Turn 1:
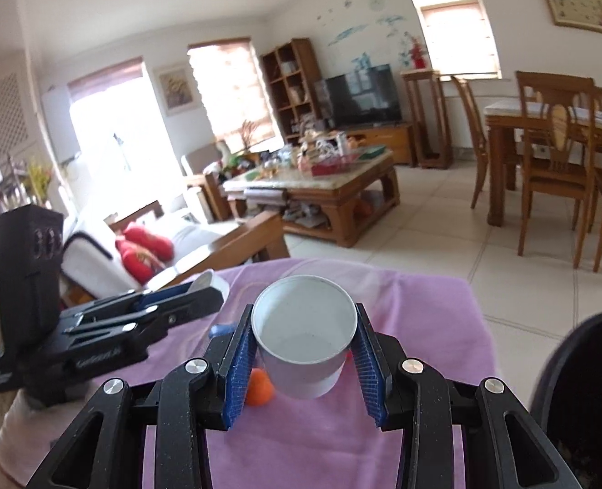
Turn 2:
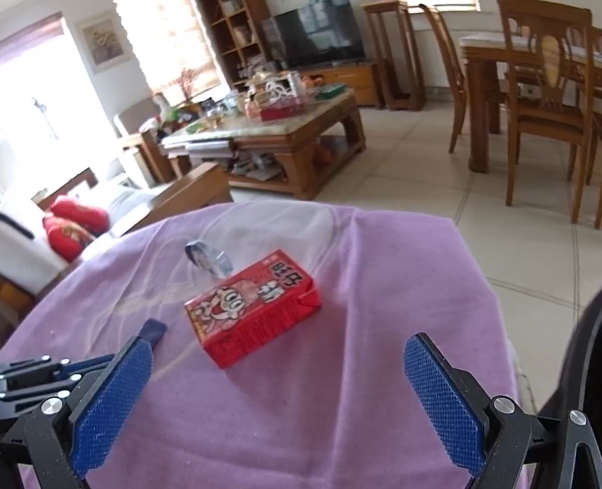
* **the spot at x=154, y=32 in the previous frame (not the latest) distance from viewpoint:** 264 centimeters
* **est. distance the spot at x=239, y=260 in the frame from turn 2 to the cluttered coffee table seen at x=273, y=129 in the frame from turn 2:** 149 centimeters
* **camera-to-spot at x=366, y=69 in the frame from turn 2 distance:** 273 centimeters
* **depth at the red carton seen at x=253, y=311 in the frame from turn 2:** 20 centimeters
